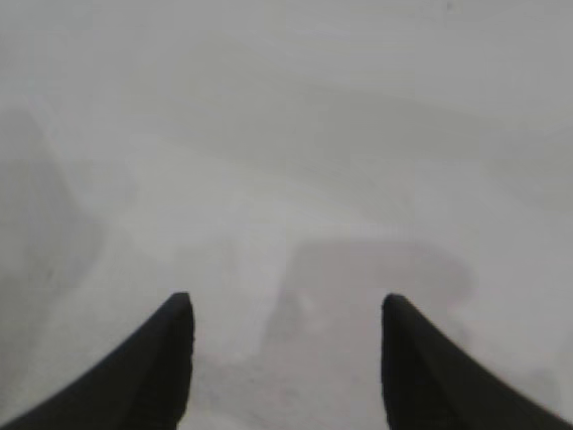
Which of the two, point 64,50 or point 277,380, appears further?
point 64,50

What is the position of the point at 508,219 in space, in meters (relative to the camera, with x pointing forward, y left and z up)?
(0.242, -0.103, -0.002)

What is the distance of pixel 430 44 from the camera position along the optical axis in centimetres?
26.6

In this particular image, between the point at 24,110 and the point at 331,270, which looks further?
the point at 24,110

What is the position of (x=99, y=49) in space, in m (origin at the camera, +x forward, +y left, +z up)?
(0.305, 0.111, 0.098)

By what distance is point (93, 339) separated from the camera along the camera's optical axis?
271 mm

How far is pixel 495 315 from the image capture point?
0.236 metres

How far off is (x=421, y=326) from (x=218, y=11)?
24.6 centimetres

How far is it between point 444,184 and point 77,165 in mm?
200

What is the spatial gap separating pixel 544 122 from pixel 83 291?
24.8 centimetres

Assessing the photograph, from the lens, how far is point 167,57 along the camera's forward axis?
29.5 cm

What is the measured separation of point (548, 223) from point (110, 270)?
0.218 m

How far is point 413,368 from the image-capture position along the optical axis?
0.319ft

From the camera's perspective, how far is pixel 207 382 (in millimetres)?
256

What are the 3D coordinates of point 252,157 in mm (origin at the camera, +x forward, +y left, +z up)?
(273, 18, 31)

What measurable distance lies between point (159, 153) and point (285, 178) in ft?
0.239

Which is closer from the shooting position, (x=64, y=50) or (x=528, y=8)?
(x=528, y=8)

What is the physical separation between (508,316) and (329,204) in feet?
0.315

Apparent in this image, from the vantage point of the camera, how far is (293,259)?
258 millimetres

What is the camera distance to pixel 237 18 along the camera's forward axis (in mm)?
292

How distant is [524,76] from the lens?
25.4 centimetres
